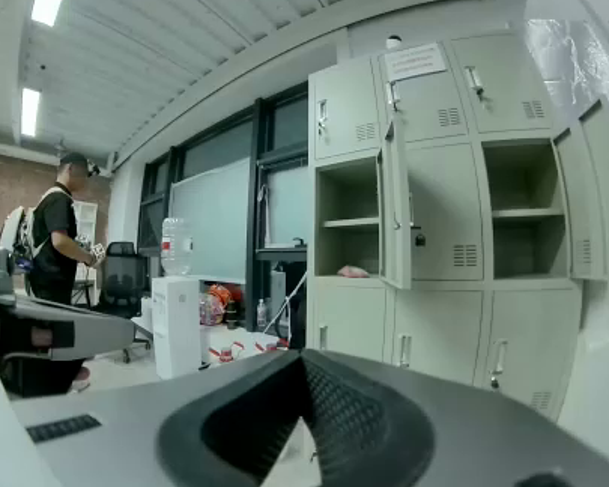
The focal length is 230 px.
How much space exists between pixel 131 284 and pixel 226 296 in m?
1.138

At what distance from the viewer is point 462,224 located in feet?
1.924

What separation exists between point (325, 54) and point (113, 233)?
3.991 m

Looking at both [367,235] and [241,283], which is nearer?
[367,235]

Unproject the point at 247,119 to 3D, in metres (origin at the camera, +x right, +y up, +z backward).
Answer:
(-0.605, 1.318, -2.187)

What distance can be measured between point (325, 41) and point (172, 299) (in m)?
2.208

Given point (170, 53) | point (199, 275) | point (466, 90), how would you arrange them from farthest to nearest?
point (199, 275)
point (170, 53)
point (466, 90)

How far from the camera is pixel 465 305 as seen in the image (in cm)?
56.8

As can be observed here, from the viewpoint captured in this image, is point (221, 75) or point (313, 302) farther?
point (221, 75)

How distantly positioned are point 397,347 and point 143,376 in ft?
6.640

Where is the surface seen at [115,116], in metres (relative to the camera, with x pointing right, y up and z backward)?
(-2.519, 1.684, -2.237)

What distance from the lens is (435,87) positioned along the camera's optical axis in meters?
0.623

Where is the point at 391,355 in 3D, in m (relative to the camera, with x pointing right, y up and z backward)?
(0.280, -0.360, -0.664)

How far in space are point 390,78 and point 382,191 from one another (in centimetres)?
44.5

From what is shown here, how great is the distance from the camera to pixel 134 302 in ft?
6.538

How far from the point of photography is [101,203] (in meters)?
3.178

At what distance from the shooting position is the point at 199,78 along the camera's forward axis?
76.49 inches

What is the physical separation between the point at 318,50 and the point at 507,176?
156.2cm

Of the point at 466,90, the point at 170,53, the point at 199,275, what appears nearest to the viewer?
the point at 466,90

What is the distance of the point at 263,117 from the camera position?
199.3 centimetres

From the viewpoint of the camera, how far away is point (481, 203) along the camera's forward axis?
0.558 m

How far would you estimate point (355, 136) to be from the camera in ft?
2.521

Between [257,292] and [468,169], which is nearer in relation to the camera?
[468,169]
